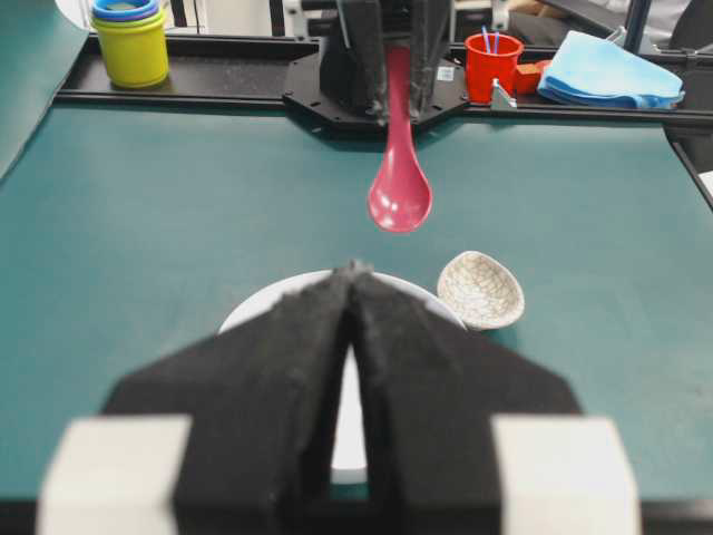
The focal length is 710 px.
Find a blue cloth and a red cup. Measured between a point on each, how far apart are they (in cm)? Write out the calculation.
Blue cloth: at (611, 70), depth: about 85.2 cm
Red cup: at (492, 64), depth: about 79.4 cm
Difference across the image: about 15.5 cm
Depth difference = 85.2 - 79.4 = 5.8 cm
Distance = sqrt(difference across the image^2 + depth difference^2) = sqrt(15.5^2 + 5.8^2) = 16.5 cm
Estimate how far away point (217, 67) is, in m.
0.879
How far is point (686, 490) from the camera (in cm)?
41.0
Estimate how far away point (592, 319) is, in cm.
52.7
